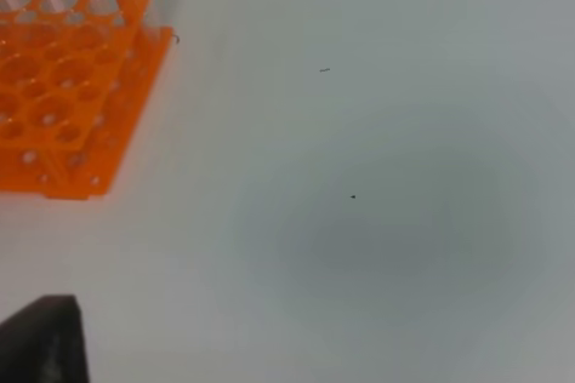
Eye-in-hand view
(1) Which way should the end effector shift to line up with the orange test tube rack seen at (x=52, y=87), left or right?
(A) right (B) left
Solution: (B)
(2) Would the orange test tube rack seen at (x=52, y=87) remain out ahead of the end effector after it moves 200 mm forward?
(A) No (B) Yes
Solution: (B)
